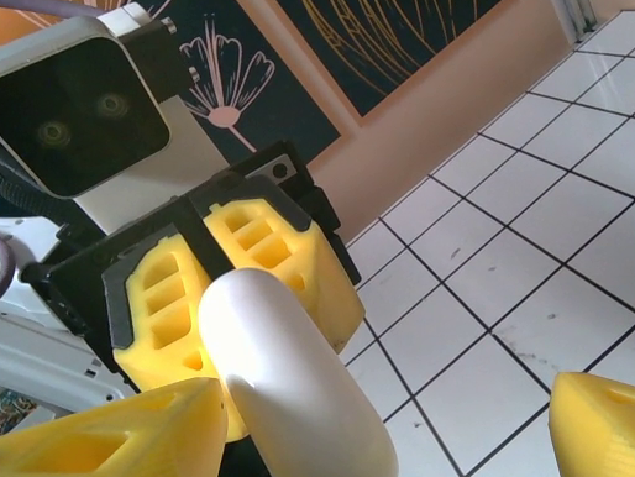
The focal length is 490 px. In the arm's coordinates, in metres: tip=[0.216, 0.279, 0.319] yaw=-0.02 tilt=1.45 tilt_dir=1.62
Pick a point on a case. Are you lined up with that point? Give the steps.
Case: at (297, 396)
Going straight down, the gripper lands at: (387, 401)
Offset right in the picture ≈ -0.010 m
Offset up in the picture ≈ -0.003 m
Picture right, in the arm's axes = (cos(yaw), sin(yaw)) = (cos(-0.02), sin(-0.02)) = (1.000, -0.020)
Picture up, in the arm's axes = (-sin(yaw), cos(yaw)) = (0.020, 1.000)
Move = offset right × picture right + offset up × picture up = -0.010 × (1.000, -0.020) + (-0.003) × (0.020, 1.000) = (-0.010, -0.003) m
Target = tip + move = (0.216, 0.279) + (-0.010, -0.003) = (0.206, 0.276) m
Length of the move = √((-0.010)² + (-0.003)²) = 0.010 m
Lined up (within 0.02 m)? 0.010 < 0.02, so yes
